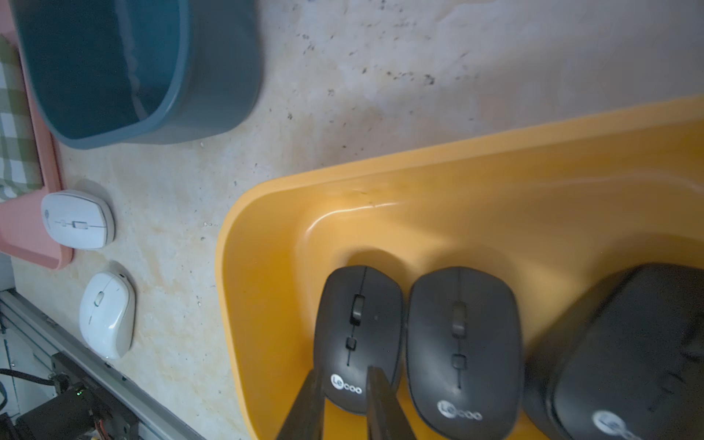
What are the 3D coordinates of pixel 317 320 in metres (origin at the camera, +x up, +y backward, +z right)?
(-0.052, -0.151, -0.018)

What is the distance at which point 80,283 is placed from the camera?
13.20 inches

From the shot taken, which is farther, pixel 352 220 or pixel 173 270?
pixel 173 270

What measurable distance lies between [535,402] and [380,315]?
8.1 cm

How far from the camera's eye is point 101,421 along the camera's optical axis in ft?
1.119

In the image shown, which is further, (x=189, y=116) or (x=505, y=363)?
(x=189, y=116)

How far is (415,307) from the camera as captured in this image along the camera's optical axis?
0.129m

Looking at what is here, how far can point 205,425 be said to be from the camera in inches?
10.92

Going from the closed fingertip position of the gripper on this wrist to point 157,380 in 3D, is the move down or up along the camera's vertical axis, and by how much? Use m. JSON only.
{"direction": "down", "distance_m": 0.121}

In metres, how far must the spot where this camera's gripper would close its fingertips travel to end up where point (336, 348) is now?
0.048

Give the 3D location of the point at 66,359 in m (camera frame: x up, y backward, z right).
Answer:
(-0.186, -0.379, -0.434)

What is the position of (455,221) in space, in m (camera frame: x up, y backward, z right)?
(0.004, -0.137, 0.060)

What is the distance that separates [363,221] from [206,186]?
0.145m

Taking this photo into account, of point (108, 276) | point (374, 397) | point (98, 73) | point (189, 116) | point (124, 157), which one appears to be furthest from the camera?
point (108, 276)

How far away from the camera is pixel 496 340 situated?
0.115 meters

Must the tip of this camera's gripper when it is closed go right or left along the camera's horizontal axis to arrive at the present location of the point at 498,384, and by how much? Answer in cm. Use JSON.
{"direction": "right", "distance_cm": 7.1}

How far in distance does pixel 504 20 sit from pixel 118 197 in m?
0.357

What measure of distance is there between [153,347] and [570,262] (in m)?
0.397

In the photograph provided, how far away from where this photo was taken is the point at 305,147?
0.169m

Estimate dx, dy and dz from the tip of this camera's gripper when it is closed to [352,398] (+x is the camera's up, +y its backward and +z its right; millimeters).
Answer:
(-37, -42, 2)

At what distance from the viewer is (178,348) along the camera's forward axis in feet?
0.889

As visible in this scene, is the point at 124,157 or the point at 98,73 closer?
the point at 98,73

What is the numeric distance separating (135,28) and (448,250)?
0.958 ft

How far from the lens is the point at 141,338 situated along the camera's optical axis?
297 millimetres

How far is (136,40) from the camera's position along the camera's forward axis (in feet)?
0.668

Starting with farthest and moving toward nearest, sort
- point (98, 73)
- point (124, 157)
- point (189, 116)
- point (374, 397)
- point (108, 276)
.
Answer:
point (108, 276) > point (124, 157) > point (98, 73) > point (189, 116) > point (374, 397)

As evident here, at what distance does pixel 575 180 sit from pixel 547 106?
0.035 metres
